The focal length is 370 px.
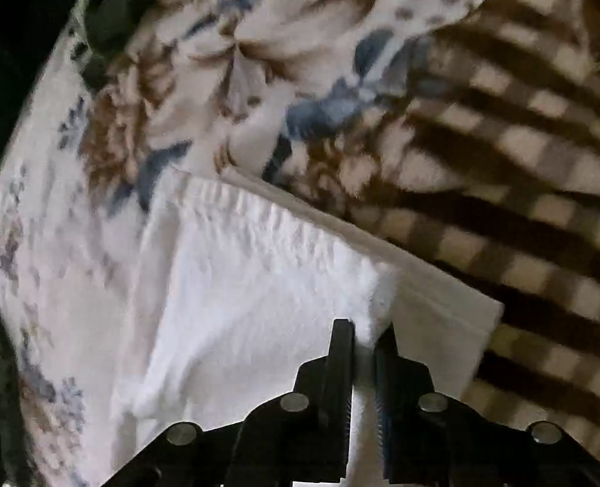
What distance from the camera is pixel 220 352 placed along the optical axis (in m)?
0.139

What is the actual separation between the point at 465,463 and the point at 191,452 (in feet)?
0.159

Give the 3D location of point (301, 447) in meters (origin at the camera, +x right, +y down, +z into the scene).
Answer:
(-0.001, 0.039, 0.063)

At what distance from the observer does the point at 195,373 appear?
14.6 cm

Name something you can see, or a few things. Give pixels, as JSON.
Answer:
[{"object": "pants", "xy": [245, 283]}]

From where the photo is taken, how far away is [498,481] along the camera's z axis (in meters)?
0.042

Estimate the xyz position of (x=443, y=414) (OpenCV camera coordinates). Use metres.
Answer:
(0.027, 0.034, 0.062)

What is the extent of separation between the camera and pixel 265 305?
0.131m

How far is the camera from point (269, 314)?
0.129 m

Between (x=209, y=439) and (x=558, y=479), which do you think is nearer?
(x=558, y=479)

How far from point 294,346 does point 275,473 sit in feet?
0.227

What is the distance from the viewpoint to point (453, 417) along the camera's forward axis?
0.061m

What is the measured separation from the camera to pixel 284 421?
0.211 ft

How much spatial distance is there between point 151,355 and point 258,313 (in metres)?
0.073

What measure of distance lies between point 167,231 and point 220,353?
0.062 metres

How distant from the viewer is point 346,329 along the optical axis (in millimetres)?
103
